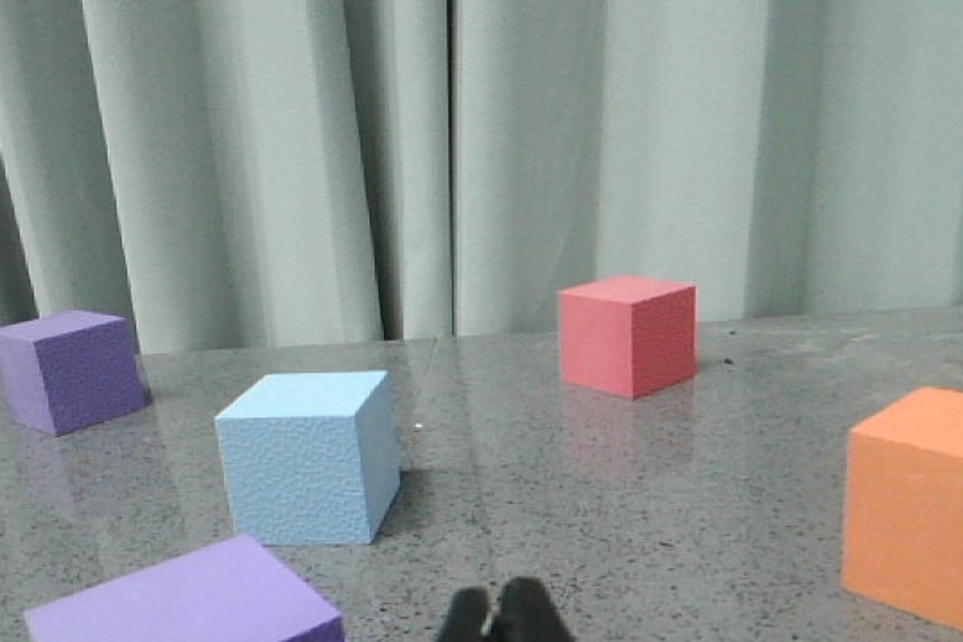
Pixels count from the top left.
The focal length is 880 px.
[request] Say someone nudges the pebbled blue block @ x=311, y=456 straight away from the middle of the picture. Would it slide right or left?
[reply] left
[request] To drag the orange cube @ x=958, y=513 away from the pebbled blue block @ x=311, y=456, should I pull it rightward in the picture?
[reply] yes
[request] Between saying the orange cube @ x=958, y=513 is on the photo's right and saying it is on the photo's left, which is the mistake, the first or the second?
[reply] the second
